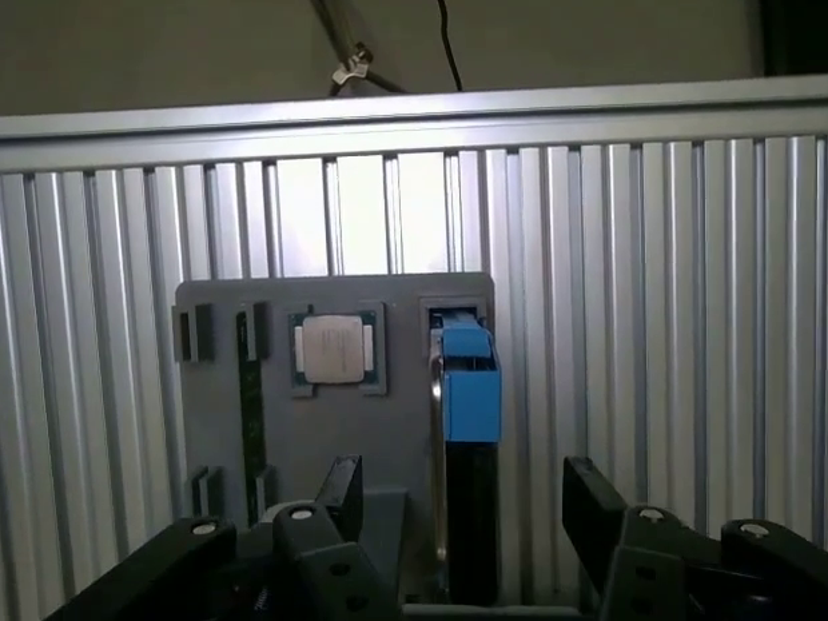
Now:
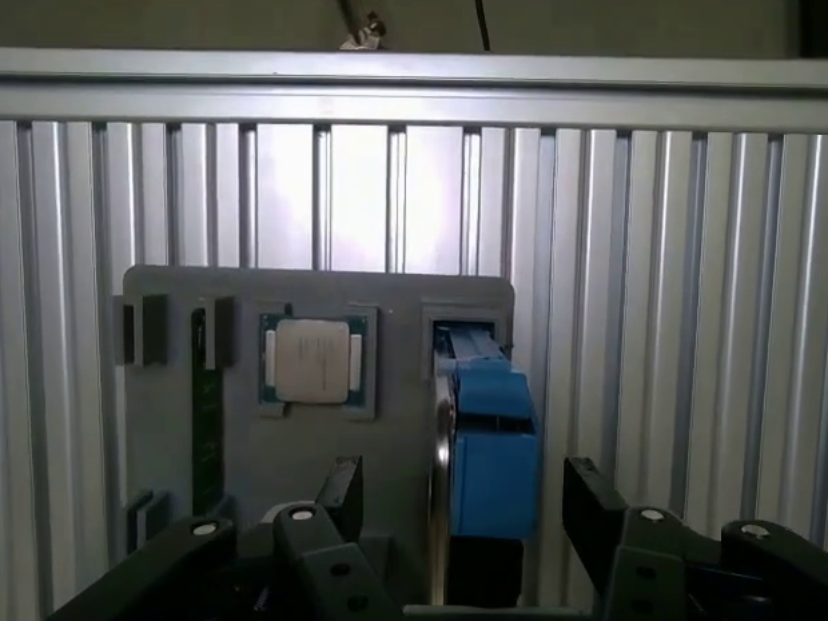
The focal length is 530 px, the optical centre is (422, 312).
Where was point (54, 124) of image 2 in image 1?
[112, 172]
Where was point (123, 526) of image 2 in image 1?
[188, 493]
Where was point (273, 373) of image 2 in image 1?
[302, 361]
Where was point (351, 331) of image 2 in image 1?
[364, 323]
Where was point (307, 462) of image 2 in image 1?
[334, 433]
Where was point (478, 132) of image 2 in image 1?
[456, 155]
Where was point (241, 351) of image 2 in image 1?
[274, 345]
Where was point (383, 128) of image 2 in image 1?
[379, 157]
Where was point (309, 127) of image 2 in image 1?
[318, 160]
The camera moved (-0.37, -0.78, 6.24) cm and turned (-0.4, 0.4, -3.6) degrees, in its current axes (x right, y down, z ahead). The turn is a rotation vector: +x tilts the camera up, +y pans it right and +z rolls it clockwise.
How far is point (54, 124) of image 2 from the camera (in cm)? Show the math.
Same point in image 1: (112, 172)
Lens distortion: small
Without the rotation = (112, 172) rotated by (0.4, -0.4, 3.6) degrees = (116, 148)
Parallax in x = 116 - 54 = 62 px
Pixels from centre = 116 - 422 = -306 px
Depth = (focal length · move right - pixels from centre · move ahead) / parallax = (530 · (-0.37) - (-306) · 6.24) / 62 = (-196.1 - (-1909.44)) / 62 = 1713.34 / 62 = 27.6 cm
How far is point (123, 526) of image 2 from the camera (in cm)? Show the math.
Same point in image 1: (188, 493)
Lens distortion: small
Without the rotation = (188, 493) rotated by (0.4, -0.4, 3.6) degrees = (173, 474)
Parallax in y = 474 - 526 = -52 px
Pixels from centre = 474 - 312 = 162 px
Depth = (focal length · move down - pixels from centre · move ahead) / parallax = (530 · (-0.78) - 162 · 6.24) / (-52) = (-413.4 - 1010.88) / (-52) = -1424.28 / (-52) = 27.4 cm
